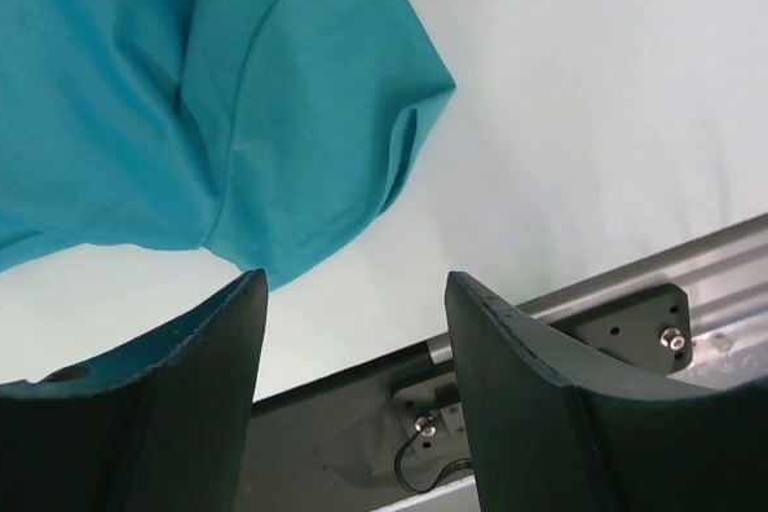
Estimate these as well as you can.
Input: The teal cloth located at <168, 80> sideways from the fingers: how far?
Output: Something like 0.084 m to the left.
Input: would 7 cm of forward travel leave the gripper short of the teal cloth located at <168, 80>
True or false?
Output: true
